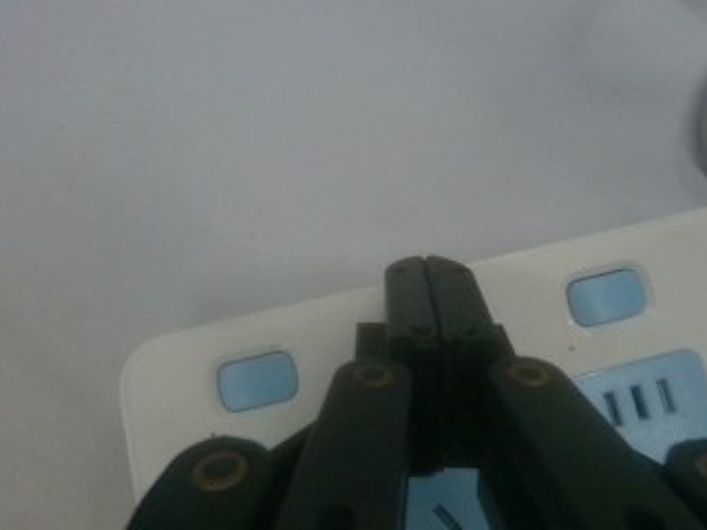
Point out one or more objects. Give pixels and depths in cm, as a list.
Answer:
- blue socket panel [650,398]: 10.6 cm

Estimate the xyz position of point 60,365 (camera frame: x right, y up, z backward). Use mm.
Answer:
(-85, -29, -145)

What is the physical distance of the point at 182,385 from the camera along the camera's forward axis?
11.3 centimetres

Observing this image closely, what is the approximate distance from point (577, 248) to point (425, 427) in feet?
0.201

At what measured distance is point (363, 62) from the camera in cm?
15.3

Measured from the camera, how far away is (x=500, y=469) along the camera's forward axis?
0.067 m

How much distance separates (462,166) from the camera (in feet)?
0.481

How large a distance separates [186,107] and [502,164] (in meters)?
0.101

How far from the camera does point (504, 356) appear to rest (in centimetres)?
7.6

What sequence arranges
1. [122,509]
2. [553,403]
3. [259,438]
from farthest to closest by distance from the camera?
[122,509] > [259,438] > [553,403]

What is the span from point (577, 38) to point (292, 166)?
0.330ft

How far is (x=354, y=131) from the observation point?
15.0 cm

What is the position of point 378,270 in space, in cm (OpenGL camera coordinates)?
(0.8, -0.2, -14.4)

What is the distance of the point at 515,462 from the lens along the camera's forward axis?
0.061 meters

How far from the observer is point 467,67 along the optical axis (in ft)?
0.495

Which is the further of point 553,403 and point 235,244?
point 235,244

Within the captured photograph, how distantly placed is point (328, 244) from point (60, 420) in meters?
0.092

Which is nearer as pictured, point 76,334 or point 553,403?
point 553,403
